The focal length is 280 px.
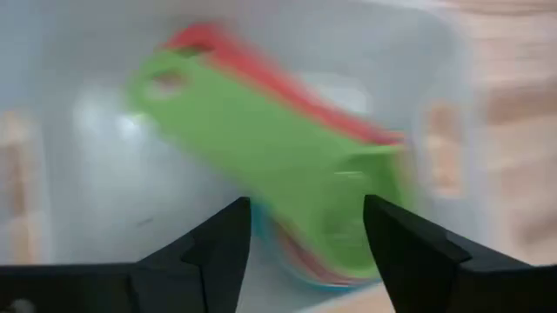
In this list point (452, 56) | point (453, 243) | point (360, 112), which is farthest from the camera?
point (452, 56)

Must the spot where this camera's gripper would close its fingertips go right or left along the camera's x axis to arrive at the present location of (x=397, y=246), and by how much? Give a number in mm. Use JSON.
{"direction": "right", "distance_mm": 23}

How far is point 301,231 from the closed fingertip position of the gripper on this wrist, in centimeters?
0.9

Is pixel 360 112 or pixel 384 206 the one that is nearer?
pixel 384 206

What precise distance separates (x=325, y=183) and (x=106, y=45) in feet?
0.417

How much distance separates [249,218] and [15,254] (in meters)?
0.109

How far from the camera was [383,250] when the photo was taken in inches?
3.53

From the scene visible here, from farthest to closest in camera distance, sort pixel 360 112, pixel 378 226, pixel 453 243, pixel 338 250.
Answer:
pixel 360 112
pixel 338 250
pixel 378 226
pixel 453 243

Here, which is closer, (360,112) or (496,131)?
(360,112)

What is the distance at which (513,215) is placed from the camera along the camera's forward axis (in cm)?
29.4

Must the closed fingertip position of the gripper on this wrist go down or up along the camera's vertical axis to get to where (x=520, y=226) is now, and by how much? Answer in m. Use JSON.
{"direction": "down", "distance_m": 0.053}

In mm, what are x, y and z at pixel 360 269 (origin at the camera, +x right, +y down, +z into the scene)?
(33, 45, 115)

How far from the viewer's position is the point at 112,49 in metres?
0.140

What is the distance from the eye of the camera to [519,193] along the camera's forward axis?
300 millimetres

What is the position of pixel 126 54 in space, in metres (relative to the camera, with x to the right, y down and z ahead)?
(-0.079, -0.054, 0.142)

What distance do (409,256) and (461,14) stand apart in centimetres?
28.3

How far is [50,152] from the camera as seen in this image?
12.8cm

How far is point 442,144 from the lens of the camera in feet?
0.811

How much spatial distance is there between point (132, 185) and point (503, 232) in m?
0.341

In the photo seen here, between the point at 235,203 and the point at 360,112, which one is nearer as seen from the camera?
the point at 235,203

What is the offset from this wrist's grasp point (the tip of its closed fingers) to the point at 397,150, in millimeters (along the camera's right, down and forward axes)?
(44, -23, 20)

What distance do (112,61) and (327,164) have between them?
0.389ft

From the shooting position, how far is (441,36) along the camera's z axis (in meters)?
0.249

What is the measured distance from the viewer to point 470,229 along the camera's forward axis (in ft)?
0.866

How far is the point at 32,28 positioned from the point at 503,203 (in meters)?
0.392

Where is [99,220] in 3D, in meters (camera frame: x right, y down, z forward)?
(-0.087, 0.029, 0.133)

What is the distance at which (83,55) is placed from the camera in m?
0.136
